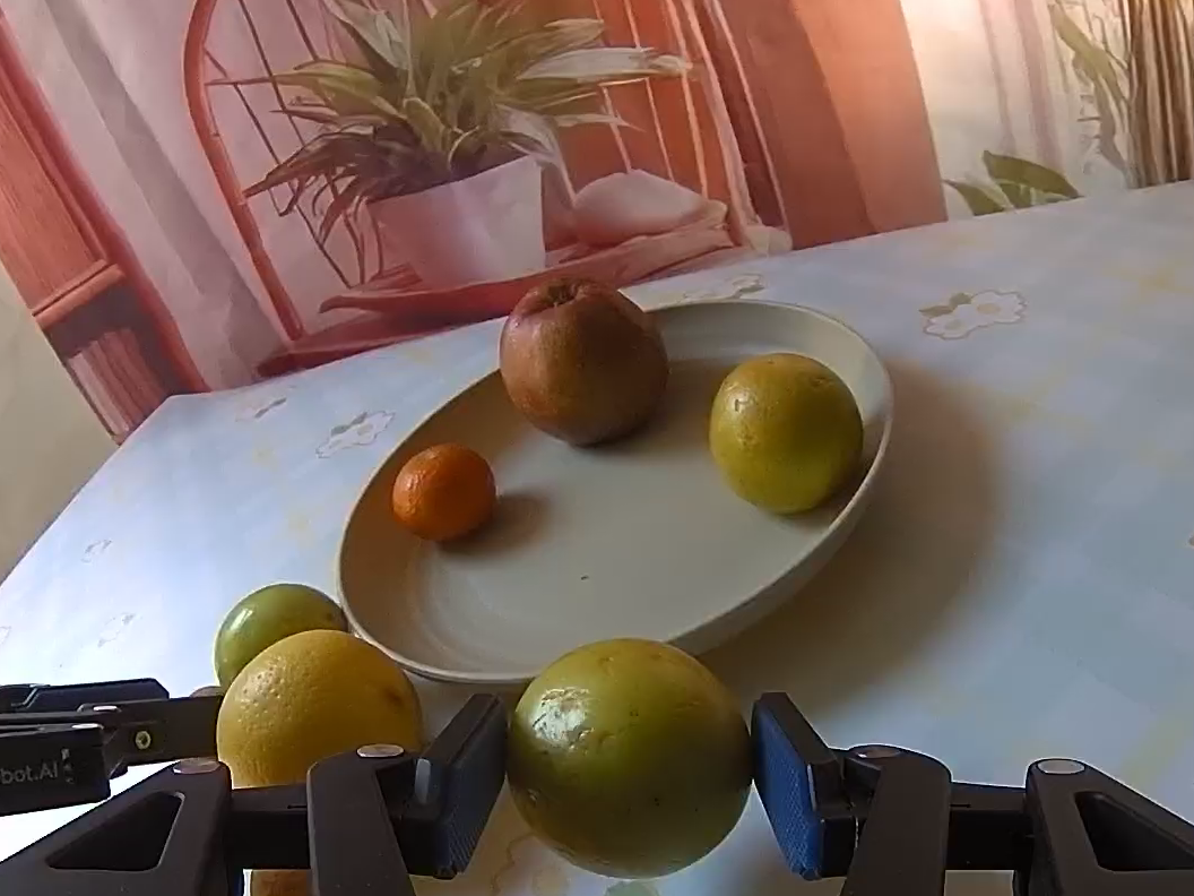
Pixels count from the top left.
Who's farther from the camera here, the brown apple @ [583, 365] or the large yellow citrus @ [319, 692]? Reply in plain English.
In terms of distance to the camera, between the brown apple @ [583, 365] and the large yellow citrus @ [319, 692] the larger belongs to the brown apple.
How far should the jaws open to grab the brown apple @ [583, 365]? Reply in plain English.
A grasp on the brown apple @ [583, 365] requires a jaw opening of about 64mm.
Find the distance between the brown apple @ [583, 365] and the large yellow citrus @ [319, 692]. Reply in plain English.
The distance separating the brown apple @ [583, 365] and the large yellow citrus @ [319, 692] is roughly 153mm.
